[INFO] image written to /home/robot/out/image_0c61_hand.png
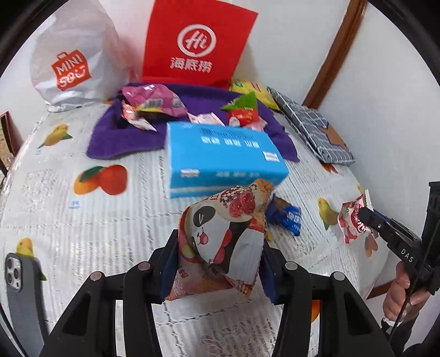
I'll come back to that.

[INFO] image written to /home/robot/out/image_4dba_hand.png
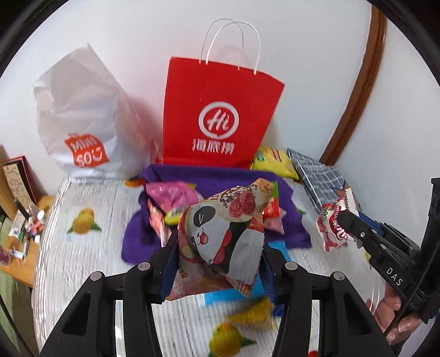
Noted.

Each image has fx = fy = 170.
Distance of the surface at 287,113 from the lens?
Roughly 48.2 cm.

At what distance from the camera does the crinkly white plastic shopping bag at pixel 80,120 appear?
Close to 19.4 cm.

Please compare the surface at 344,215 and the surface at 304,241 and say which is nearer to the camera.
It's the surface at 344,215.

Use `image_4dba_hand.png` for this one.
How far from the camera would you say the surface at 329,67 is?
Depth: 35.7 cm.

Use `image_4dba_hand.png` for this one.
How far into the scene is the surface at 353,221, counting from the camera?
Approximately 12.9 cm.

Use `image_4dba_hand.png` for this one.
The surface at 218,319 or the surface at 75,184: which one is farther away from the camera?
The surface at 75,184 is the farther one.

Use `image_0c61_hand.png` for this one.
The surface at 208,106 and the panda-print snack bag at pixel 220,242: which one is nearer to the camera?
The panda-print snack bag at pixel 220,242, it seems.

